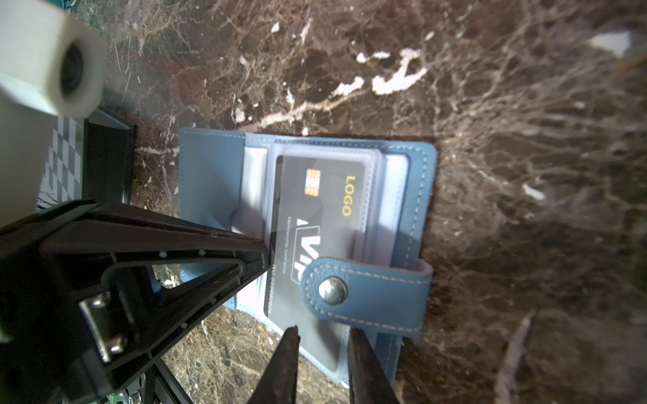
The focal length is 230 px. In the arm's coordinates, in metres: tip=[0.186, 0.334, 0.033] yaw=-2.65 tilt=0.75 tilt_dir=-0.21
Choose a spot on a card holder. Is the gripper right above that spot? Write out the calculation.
Card holder: pixel (416, 195)
Spot straight below the gripper: (330, 329)
Offset right in the image ≈ 0.036 m
Offset up in the image ≈ 0.056 m
Image right, in the arm's axes = (cos(yaw), sin(yaw)) = (cos(-2.65), sin(-2.65)) = (-0.882, -0.472)
Image up, in the arm's axes = (-sin(yaw), cos(yaw)) = (0.472, -0.882)
Move = offset right × image right + offset up × image up = 0.036 × (-0.882, -0.472) + 0.056 × (0.472, -0.882) = (-0.005, -0.066) m
Target = tip + move = (0.186, 0.334) + (-0.005, -0.066) = (0.181, 0.268) m
Length of the move = √((-0.005)² + (-0.066)²) = 0.066 m
Lined up (within 0.02 m)? 0.066 ≥ 0.02, so no
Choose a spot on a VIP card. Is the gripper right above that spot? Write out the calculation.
VIP card: pixel (315, 195)
Spot straight below the gripper: (330, 329)
Offset right in the image ≈ -0.006 m
Offset up in the image ≈ 0.057 m
Image right, in the arm's axes = (cos(yaw), sin(yaw)) = (cos(-2.65), sin(-2.65)) = (-0.882, -0.472)
Image up, in the arm's axes = (-sin(yaw), cos(yaw)) = (0.472, -0.882)
Move = offset right × image right + offset up × image up = -0.006 × (-0.882, -0.472) + 0.057 × (0.472, -0.882) = (0.032, -0.047) m
Target = tip + move = (0.186, 0.334) + (0.032, -0.047) = (0.218, 0.287) m
Length of the move = √(0.032² + (-0.047)²) = 0.057 m
Lined up (within 0.02 m)? 0.057 ≥ 0.02, so no
